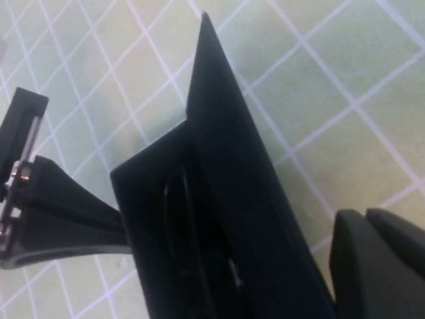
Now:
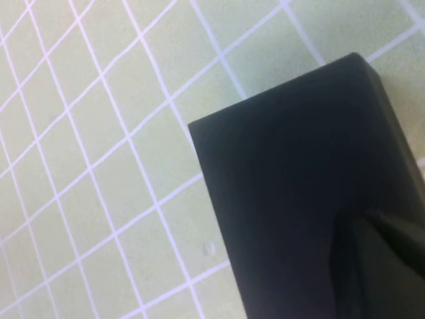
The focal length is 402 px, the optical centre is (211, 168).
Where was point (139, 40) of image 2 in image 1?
[81, 108]
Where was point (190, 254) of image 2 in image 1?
[109, 269]
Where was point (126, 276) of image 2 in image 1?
[63, 293]
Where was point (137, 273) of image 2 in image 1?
[71, 290]
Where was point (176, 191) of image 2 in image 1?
hidden
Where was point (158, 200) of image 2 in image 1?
hidden
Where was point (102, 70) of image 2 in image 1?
[54, 131]
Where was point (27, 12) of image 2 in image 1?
[4, 89]
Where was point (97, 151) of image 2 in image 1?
hidden
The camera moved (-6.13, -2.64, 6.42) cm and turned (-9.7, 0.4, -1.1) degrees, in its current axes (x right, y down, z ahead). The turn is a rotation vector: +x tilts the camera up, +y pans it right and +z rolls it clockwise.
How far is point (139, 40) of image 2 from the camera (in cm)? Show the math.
Same point in image 1: (81, 108)
Lens distortion: small
Without the rotation = (81, 108) rotated by (9.7, -0.4, 1.1) degrees = (74, 33)
Parallax in x = 74 - 139 = -65 px
Pixels from centre = 74 - 211 = -137 px
Depth = (focal length * move right - pixels from centre * move ahead) / parallax = (402 * (-6.13) - (-137) * 6.42) / (-65) = (-2464.26 - (-879.54)) / (-65) = -1584.72 / (-65) = 24.4 cm
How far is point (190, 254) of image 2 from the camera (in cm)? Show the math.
Same point in image 1: (109, 269)
Lens distortion: small
Without the rotation = (109, 269) rotated by (9.7, -0.4, 1.1) degrees = (108, 197)
Parallax in x = 108 - 190 = -82 px
Pixels from centre = 108 - 211 = -103 px
Depth = (focal length * move right - pixels from centre * move ahead) / parallax = (402 * (-6.13) - (-103) * 6.42) / (-82) = (-2464.26 - (-661.26)) / (-82) = -1803 / (-82) = 22.0 cm
